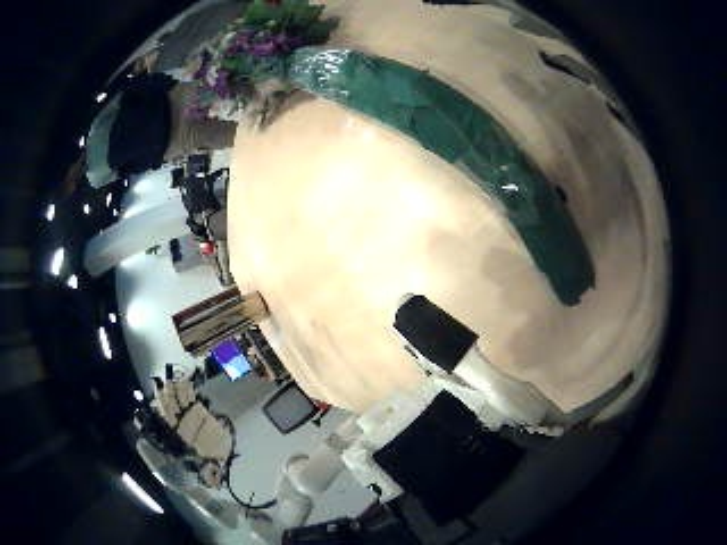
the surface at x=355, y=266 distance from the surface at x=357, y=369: 20.3 centimeters
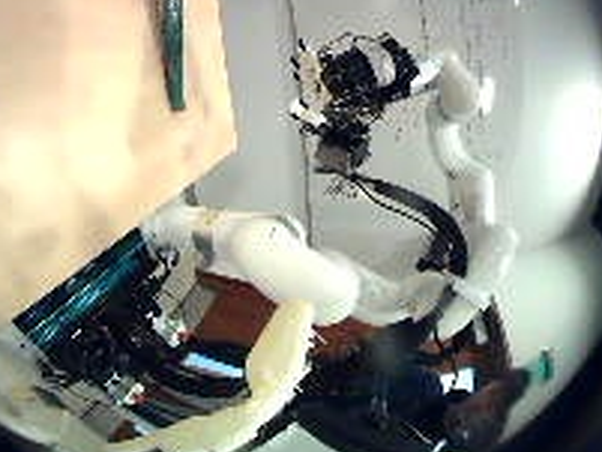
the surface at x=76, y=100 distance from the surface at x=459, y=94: 63.4 centimeters
